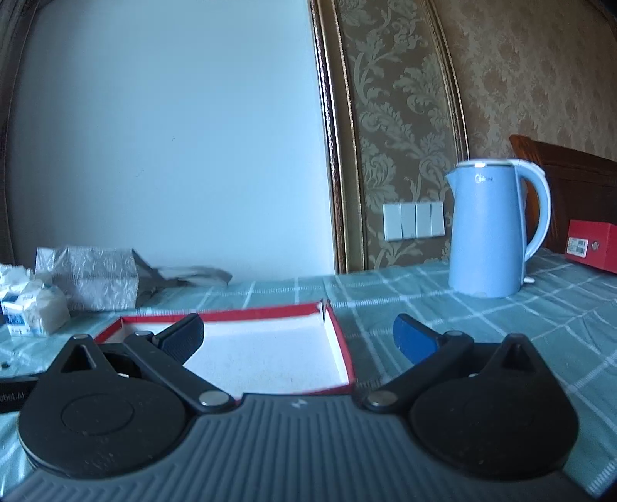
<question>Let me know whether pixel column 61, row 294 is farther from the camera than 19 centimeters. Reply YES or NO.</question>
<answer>YES.</answer>
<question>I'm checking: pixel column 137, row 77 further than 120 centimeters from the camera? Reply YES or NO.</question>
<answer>NO.</answer>
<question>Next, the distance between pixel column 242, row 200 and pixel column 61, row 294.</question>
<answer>51.7 centimeters.</answer>
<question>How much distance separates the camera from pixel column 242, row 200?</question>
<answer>76.3 centimeters.</answer>
